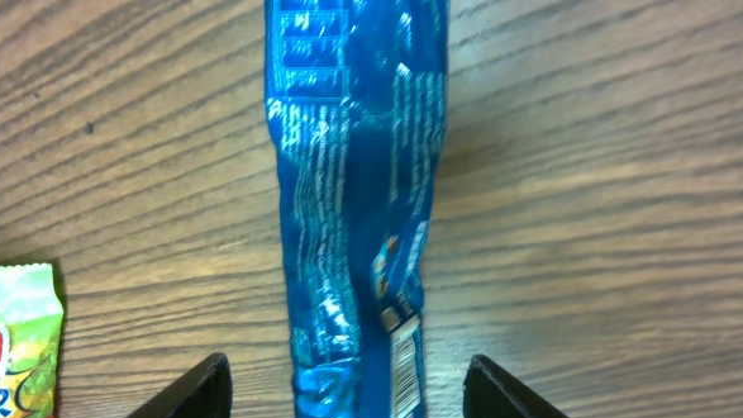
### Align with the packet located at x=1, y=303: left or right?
The answer is left.

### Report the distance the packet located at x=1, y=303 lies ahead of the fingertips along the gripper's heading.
About 7.2 centimeters along the axis.

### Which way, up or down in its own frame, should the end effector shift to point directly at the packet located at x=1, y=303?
Move the gripper down.

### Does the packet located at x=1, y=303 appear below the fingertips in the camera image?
No.

